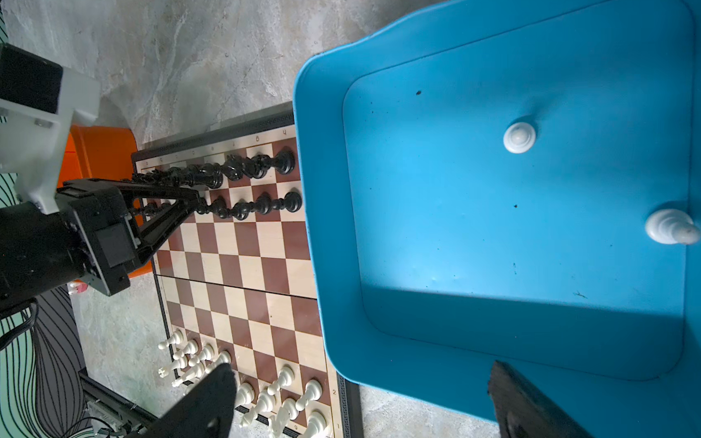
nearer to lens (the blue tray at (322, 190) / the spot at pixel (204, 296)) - The blue tray at (322, 190).
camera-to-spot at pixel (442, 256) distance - 19cm.
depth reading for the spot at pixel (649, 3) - 12cm.
